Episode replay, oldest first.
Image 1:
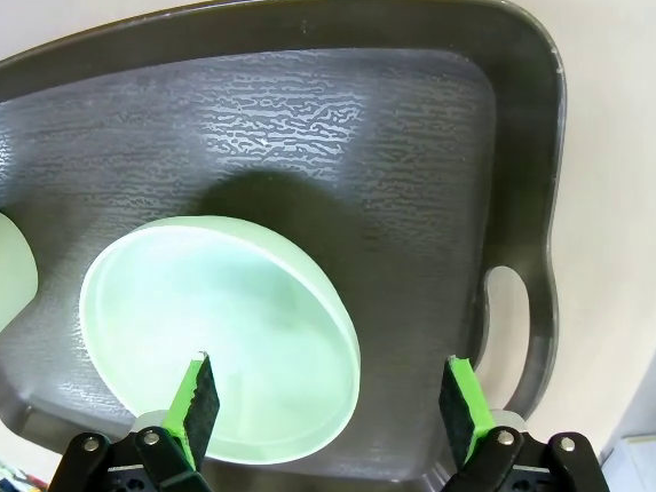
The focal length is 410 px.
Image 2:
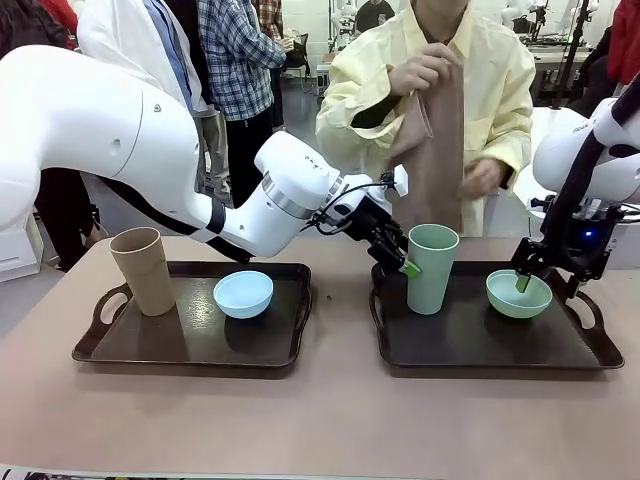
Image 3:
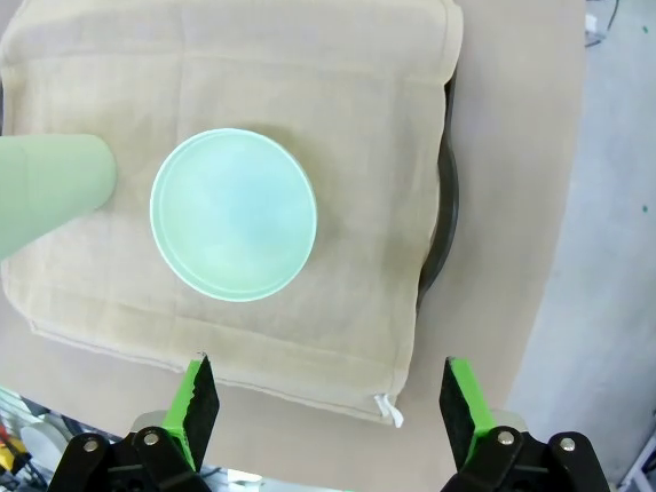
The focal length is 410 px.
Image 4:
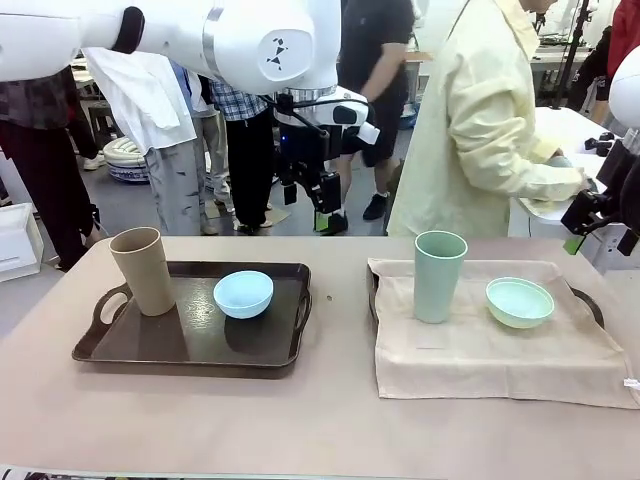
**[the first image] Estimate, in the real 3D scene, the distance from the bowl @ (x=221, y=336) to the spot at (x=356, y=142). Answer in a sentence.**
The distance is about 98mm.

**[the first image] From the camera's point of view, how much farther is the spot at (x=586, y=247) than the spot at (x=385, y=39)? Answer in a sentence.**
Depth difference is 29mm.

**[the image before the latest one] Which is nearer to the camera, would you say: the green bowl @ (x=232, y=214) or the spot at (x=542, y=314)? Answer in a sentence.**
The green bowl @ (x=232, y=214) is the nearer one.

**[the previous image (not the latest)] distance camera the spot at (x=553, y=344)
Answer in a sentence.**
It's roughly 1280mm from the lens.

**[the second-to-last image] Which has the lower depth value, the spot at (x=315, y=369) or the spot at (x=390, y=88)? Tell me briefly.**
The spot at (x=390, y=88), I think.

